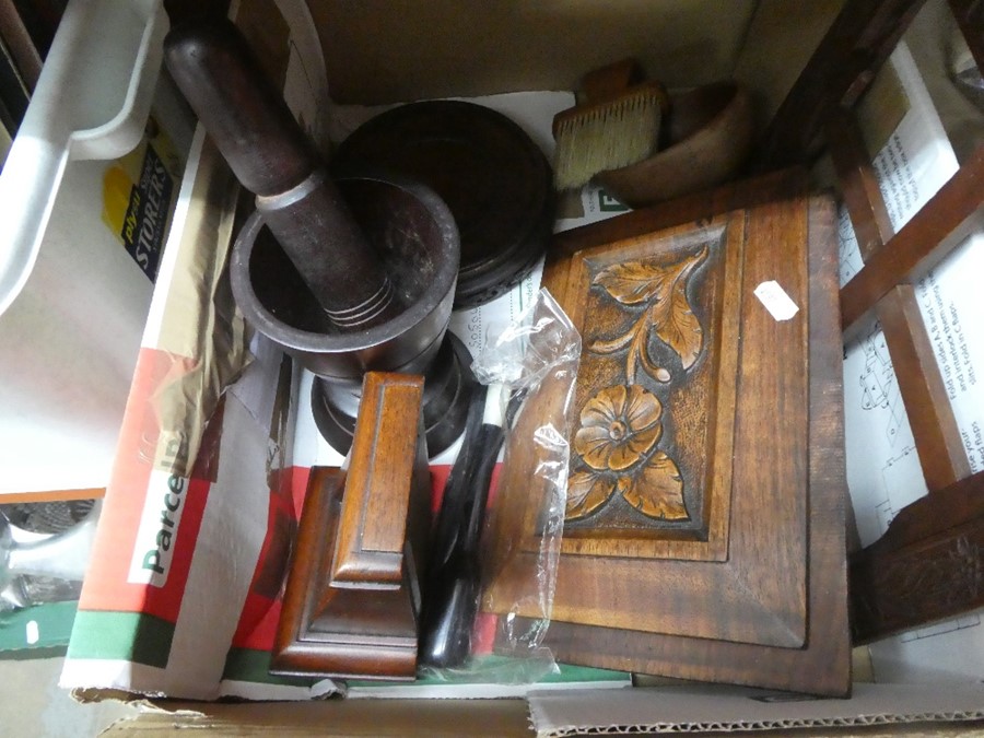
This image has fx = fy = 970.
Input: Distance between the point at (505,257) and the clear plastic bag at (542,457) please
(A) 29.5 cm (B) 13.8 cm (C) 63.2 cm
Output: (B) 13.8 cm
Input: Please compare the wooden mortar and pestle at (329,248) and the wooden bowl at (690,147) and say which is nearer to the camera.
(A) the wooden bowl (B) the wooden mortar and pestle
Output: (B) the wooden mortar and pestle
Input: Need depth of the point at (505,257) from the camera.
(A) 133.8 cm (B) 13.6 cm (C) 29.2 cm (D) 62.5 cm
Output: (D) 62.5 cm
